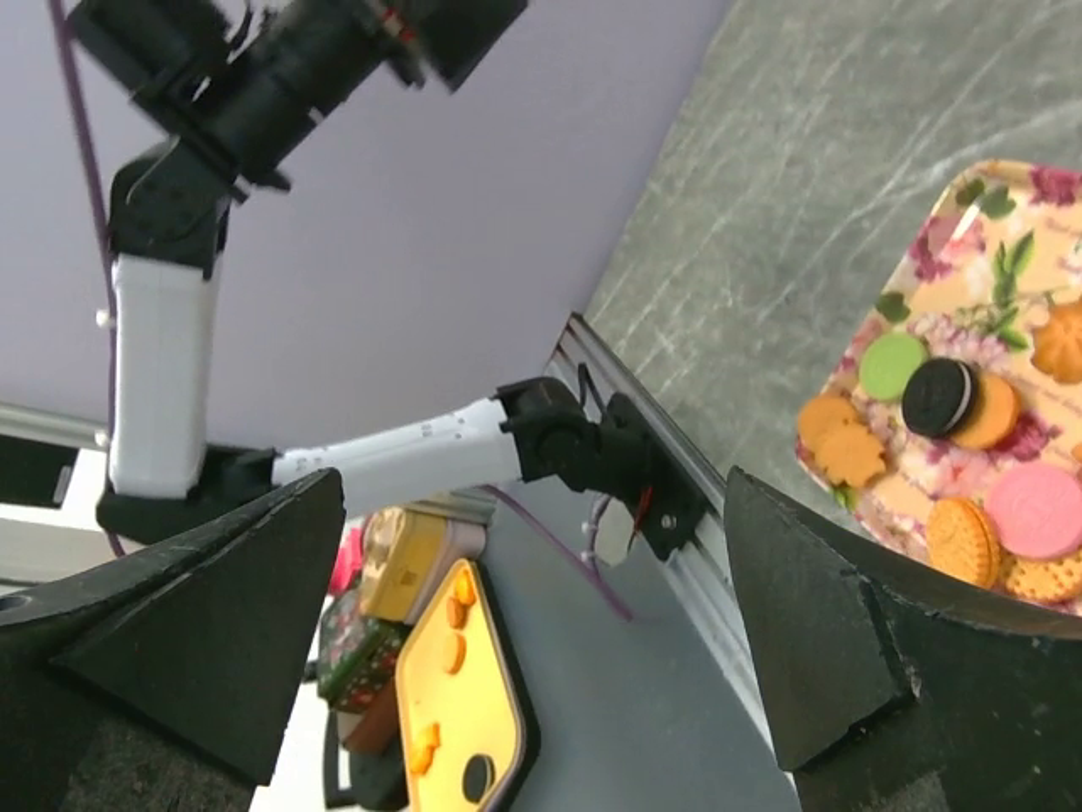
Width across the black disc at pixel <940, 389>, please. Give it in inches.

It measures about 1.7 in.

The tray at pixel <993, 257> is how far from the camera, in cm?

37.3 cm.

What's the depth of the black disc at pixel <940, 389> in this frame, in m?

The depth is 0.359 m.

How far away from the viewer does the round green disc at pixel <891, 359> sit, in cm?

I'd say 40.7 cm.

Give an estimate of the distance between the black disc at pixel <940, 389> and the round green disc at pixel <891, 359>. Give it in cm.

Just about 5.1 cm.

